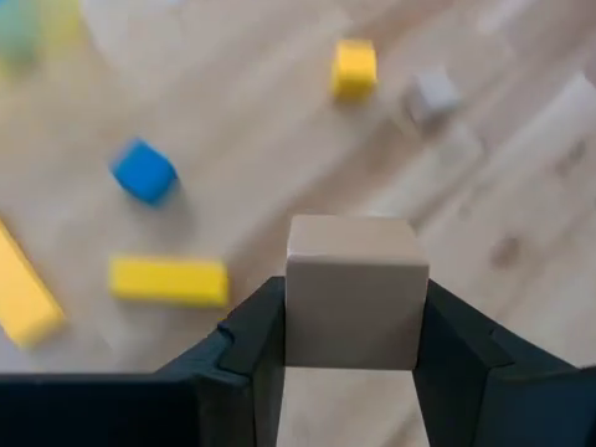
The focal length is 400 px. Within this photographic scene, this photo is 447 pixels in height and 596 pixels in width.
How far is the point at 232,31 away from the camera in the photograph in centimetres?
34.0

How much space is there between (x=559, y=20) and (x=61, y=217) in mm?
492

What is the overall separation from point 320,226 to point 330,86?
26.5 cm

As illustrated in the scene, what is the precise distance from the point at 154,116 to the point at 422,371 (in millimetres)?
288

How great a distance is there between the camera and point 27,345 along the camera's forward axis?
261mm

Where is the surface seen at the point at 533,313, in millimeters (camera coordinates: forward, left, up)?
(320, -192, -74)

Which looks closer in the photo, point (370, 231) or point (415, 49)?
point (370, 231)

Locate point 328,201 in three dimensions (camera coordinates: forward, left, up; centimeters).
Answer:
(31.6, -2.4, 1.7)

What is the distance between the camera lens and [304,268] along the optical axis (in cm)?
8.8

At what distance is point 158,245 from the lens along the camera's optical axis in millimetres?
289

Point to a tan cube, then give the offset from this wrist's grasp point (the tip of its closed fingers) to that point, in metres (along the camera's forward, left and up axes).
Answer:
[355, 294], offset (-0.021, 0.000, 0.004)

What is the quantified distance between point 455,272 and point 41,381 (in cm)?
32.2

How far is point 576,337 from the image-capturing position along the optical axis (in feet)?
1.053

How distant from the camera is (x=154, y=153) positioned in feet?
0.899

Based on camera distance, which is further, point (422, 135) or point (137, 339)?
point (422, 135)

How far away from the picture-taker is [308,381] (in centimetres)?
28.2

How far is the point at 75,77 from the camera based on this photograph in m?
0.309

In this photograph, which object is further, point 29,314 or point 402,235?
point 29,314
